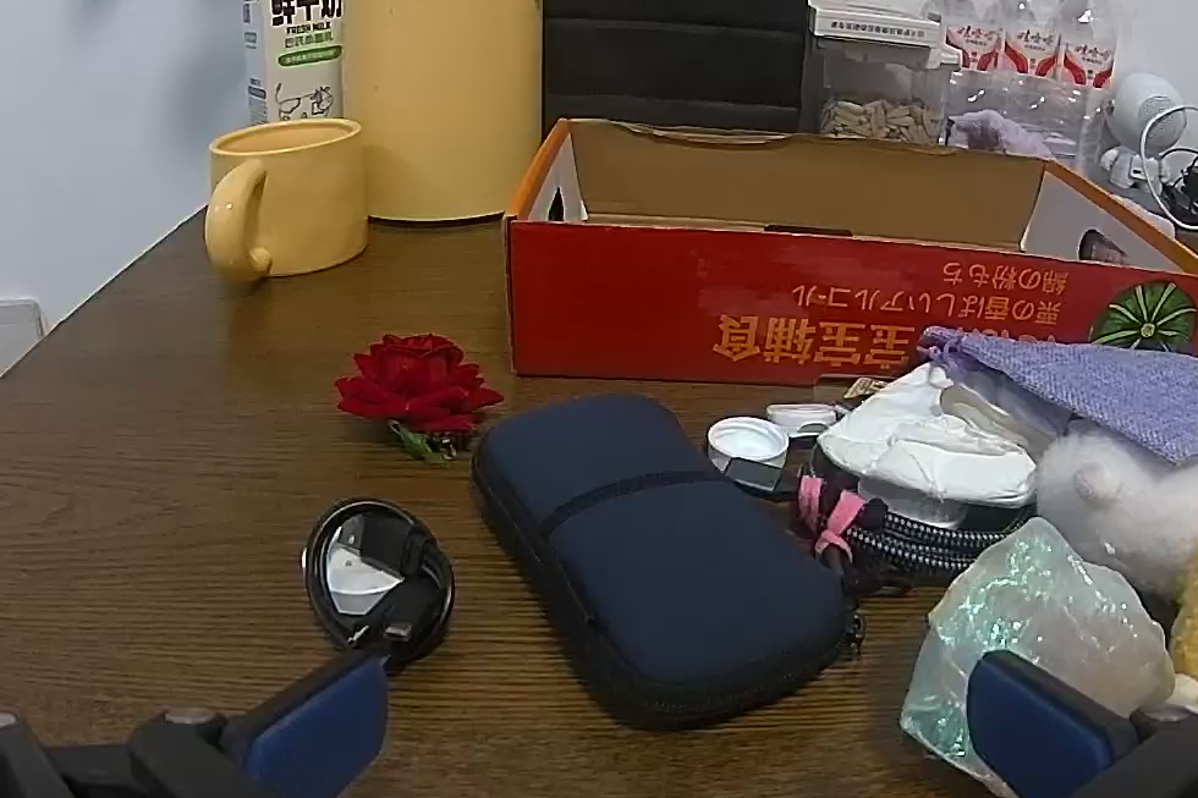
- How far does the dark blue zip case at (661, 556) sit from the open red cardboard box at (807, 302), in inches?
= 6.8
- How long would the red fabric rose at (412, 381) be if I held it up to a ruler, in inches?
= 2.4
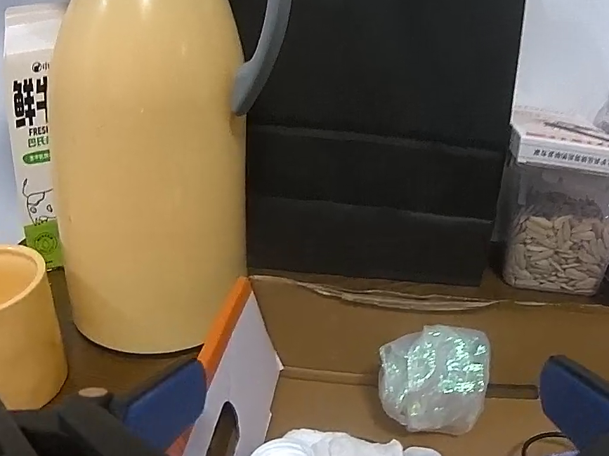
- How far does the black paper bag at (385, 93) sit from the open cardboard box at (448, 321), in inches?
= 8.2
